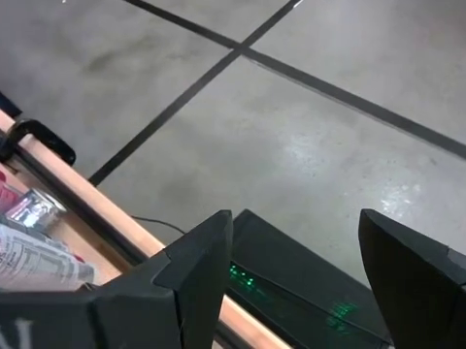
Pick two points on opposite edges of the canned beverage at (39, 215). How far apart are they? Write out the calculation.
Real size ≈ 5.1 cm
Edges: (19, 198), (51, 225)
Size in pixels = √((51 − 19)² + (225 − 198)²) = 42 px
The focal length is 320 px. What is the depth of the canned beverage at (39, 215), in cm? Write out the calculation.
Distance from the camera = focal length × real size ÷ size in pixels = 320 × 5.1 ÷ 42 = 38.9 cm
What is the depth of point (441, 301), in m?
0.064
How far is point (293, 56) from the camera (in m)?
1.817
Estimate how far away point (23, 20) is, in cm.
235.1
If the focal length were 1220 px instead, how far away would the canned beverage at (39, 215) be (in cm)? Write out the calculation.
Distance from the camera = focal length × real size ÷ size in pixels = 1220 × 5.1 ÷ 42 = 148.1 cm
